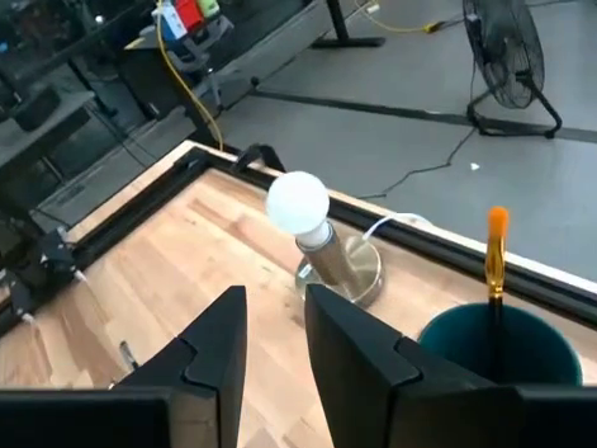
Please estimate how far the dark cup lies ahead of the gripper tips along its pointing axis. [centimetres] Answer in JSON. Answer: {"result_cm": 10.3}
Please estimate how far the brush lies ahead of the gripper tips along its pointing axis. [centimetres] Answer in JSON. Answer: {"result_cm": 12.6}
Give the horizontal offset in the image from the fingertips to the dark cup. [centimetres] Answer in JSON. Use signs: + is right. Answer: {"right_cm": 16.3}
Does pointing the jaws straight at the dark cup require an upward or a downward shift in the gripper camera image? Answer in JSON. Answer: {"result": "down"}
